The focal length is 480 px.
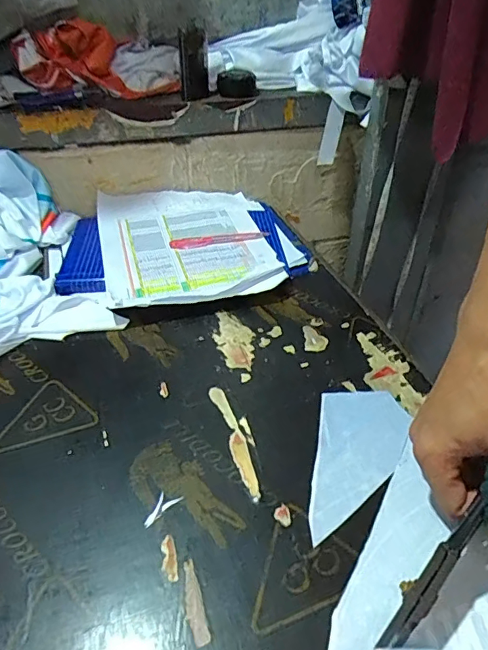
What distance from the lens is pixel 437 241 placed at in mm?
889

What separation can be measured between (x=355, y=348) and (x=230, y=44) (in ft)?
1.701

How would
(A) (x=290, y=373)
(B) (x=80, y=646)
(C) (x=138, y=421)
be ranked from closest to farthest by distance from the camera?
(B) (x=80, y=646) → (C) (x=138, y=421) → (A) (x=290, y=373)

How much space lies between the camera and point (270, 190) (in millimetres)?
812

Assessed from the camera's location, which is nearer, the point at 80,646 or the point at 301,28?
the point at 80,646

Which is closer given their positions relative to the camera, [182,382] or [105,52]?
[182,382]

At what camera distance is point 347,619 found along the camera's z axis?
0.301 m

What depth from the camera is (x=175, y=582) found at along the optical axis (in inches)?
12.59

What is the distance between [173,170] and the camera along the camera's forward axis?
73.8 cm

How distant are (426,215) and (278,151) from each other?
0.292 meters

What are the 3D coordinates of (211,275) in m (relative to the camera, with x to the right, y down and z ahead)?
(-0.039, -0.061, 0.581)

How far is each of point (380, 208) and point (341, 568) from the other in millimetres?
594

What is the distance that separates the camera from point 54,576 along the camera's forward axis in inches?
12.65

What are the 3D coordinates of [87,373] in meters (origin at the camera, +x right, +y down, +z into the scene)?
(-0.157, 0.049, 0.480)

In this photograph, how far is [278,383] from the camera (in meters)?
0.471

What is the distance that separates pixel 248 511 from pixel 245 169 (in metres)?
0.572

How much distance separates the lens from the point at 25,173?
641 mm

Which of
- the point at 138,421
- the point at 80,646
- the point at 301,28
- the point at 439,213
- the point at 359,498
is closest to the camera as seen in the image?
the point at 80,646

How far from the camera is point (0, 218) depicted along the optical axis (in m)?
0.608

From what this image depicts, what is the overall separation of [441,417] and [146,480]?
22.9 centimetres

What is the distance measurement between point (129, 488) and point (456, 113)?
585mm

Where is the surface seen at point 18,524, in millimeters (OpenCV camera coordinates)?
(-166, 147, 352)

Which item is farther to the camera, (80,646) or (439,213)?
(439,213)
